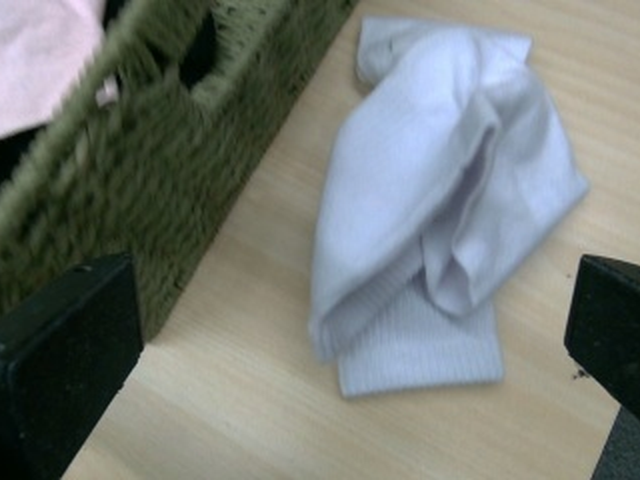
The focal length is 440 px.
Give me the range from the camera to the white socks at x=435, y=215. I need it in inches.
Roughly 6.6 in from the viewpoint.
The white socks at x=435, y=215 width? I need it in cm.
Close to 9.6 cm.
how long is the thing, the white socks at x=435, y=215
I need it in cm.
Maybe 15.8 cm.
